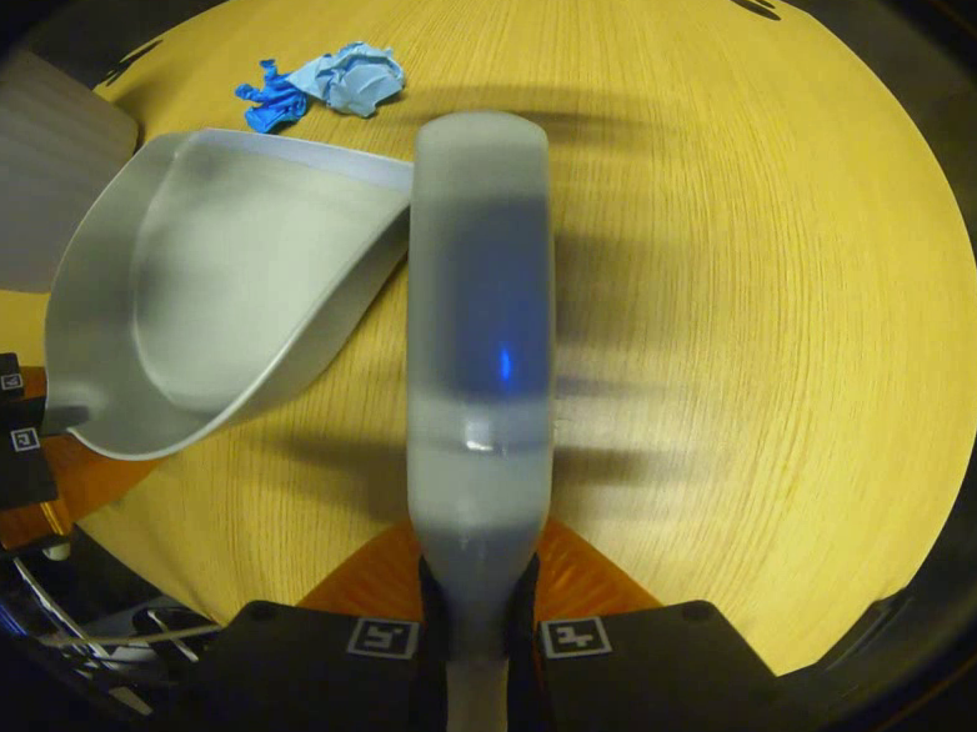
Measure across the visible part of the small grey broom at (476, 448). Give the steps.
True size ≈ 3.2 cm
Edges: (407, 448), (551, 448)
Apparent size = 551 - 407 = 144 px
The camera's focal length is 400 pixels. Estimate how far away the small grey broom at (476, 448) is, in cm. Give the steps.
Depth = focal length × true size / apparent size = 400 × 3.2 / 144 = 8.9 cm
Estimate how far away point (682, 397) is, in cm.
13.3
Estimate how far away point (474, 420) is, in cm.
8.2
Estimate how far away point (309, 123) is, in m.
0.166
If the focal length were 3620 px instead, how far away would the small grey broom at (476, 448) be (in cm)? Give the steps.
Depth = focal length × true size / apparent size = 3620 × 3.2 / 144 = 80.4 cm
